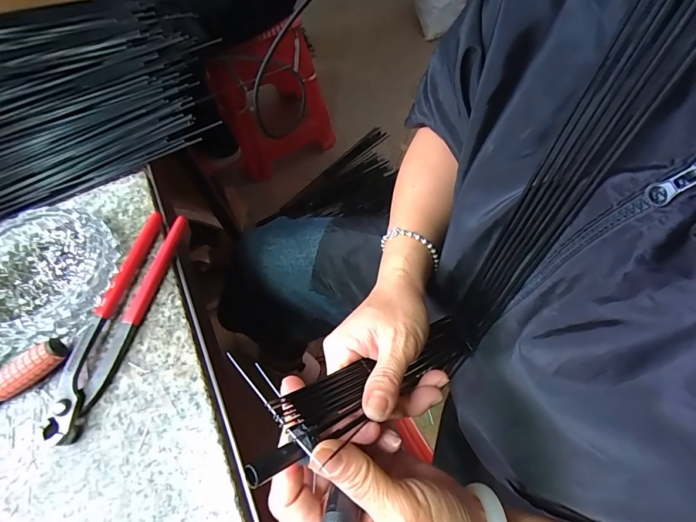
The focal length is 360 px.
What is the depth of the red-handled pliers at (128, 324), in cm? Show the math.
Edges: (179, 216), (61, 445)
Real span across the line of sight: about 21.7 cm
Apparent span = sqrt((179 - 61)^2 + (445 - 216)^2) = 258 px
Depth = focal length * real span / apparent span = 360 * 21.7 / 258 = 30.3 cm
